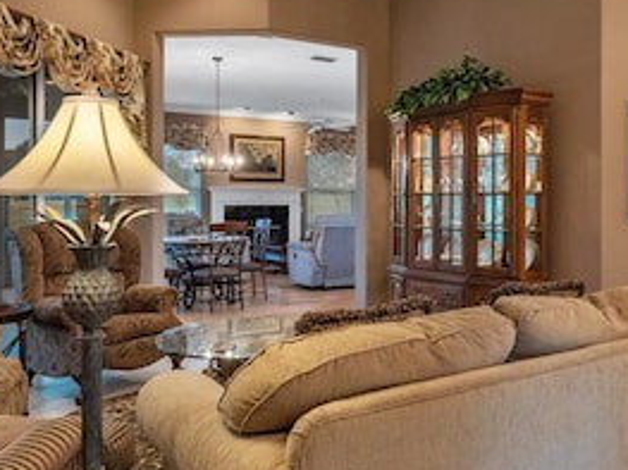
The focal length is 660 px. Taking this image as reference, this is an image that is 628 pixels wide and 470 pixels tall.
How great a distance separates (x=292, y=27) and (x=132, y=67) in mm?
1311

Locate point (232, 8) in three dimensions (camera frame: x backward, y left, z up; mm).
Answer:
(-5541, 617, 1871)

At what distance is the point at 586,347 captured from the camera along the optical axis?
2026 millimetres

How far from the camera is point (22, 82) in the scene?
16.6 feet

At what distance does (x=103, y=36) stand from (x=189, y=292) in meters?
3.65

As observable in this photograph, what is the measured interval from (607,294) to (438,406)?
0.94 m

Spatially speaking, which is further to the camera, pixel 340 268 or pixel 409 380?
pixel 340 268

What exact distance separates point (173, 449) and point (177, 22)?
172 inches

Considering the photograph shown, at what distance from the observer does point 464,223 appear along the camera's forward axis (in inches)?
185

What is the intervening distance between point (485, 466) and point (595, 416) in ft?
1.53

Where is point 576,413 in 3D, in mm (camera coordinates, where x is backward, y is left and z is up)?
(-1947, -816, -551)

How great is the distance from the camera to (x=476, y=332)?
1820 mm

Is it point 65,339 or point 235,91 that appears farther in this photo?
point 235,91

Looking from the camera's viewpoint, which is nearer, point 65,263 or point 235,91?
point 65,263

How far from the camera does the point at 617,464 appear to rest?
6.83ft

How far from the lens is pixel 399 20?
19.5 ft

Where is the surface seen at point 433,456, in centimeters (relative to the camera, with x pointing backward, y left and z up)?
(-170, -32, -57)

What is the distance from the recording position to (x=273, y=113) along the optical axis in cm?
1265

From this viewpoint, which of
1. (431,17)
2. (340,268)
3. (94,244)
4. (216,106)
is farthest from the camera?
(216,106)

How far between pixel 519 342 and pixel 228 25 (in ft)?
14.3

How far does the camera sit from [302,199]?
13.1m

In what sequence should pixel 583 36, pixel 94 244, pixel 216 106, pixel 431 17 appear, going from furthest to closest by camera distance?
pixel 216 106 → pixel 431 17 → pixel 583 36 → pixel 94 244

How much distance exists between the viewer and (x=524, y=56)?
183 inches
